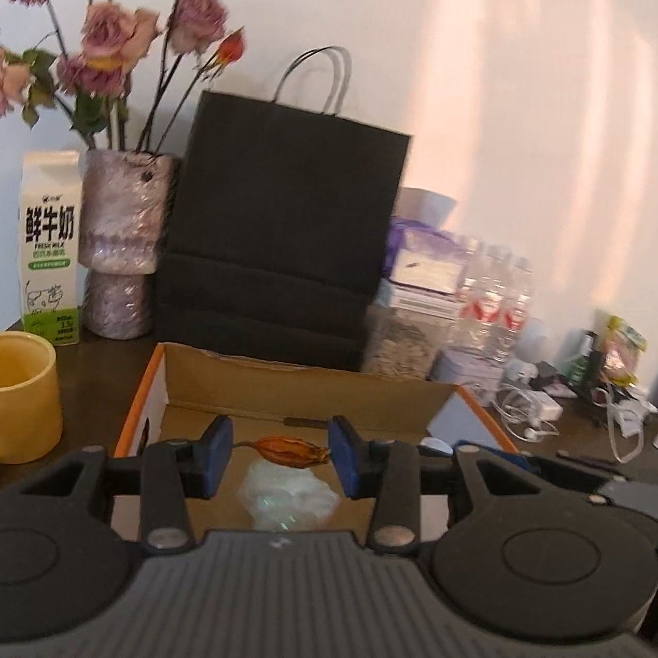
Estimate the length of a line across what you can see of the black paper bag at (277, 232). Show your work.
Physical span ≈ 25.9 cm
Opposite edges: (170, 211), (385, 255)
Apparent span = √((385 - 170)² + (255 - 211)²) = 219 px
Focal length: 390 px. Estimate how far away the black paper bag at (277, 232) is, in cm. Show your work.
Distance = focal length · physical span / apparent span = 390 · 25.9 / 219 = 46.1 cm
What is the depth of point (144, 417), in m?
0.27
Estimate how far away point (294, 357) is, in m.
0.50
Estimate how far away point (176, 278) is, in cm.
45.7
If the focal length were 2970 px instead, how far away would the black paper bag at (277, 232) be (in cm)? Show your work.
Distance = focal length · physical span / apparent span = 2970 · 25.9 / 219 = 351.2 cm
